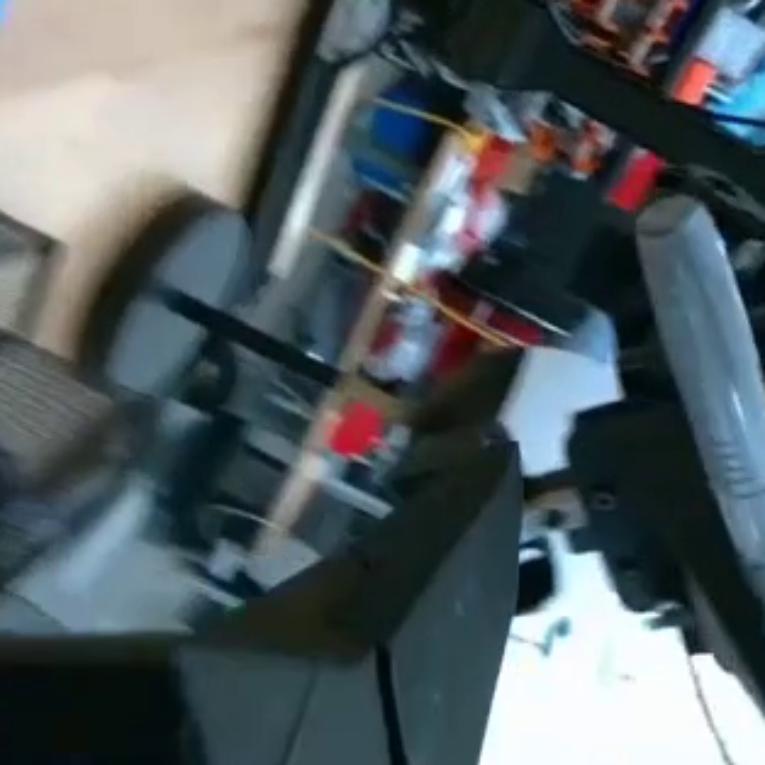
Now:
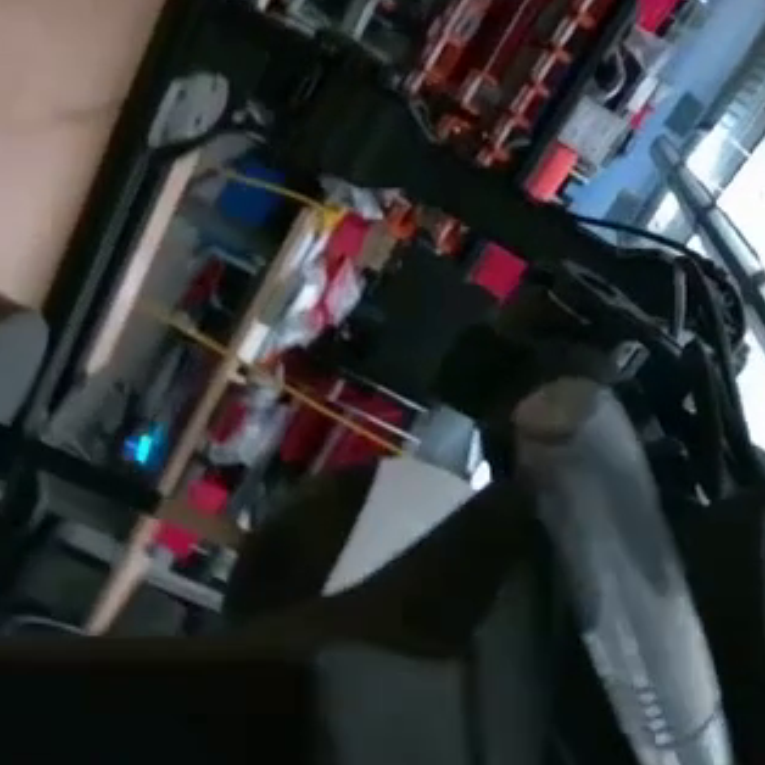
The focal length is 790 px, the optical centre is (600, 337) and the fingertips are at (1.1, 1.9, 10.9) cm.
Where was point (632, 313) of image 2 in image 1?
[753, 213]
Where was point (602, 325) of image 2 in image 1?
[724, 221]
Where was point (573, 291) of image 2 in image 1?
[698, 191]
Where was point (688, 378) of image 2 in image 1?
out of view
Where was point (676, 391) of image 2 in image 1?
out of view
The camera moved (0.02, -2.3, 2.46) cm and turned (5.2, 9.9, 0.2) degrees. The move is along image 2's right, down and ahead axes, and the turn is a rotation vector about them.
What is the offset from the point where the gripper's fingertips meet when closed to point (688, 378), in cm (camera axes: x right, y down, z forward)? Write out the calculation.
Match in image 1: out of view, so can't triangulate
Depth ≈ 31.2 cm
Right of the camera = (x - centre x) · depth / focal length = (688 - 600) · 31.2 / 790 = 3.5 cm
Down from the camera = (y - centre y) · depth / focal length = (378 - 337) · 31.2 / 790 = 1.6 cm
Offset = (right, down, depth) - fingertips = (3.5, 1.6, 31.2) - (1.1, 1.9, 10.9) = (2.4, -0.3, 20.3) cm
Is that point where the fingertips would close? no
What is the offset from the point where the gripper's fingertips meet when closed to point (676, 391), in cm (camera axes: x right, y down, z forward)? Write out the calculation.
Match in image 1: out of view, so can't triangulate
Depth ≈ 31.1 cm
Right of the camera = (x - centre x) · depth / focal length = (676 - 600) · 31.1 / 790 = 3.0 cm
Down from the camera = (y - centre y) · depth / focal length = (391 - 337) · 31.1 / 790 = 2.1 cm
Offset = (right, down, depth) - fingertips = (3.0, 2.1, 31.1) - (1.1, 1.9, 10.9) = (1.9, 0.2, 20.2) cm
Is that point where the fingertips would close? no
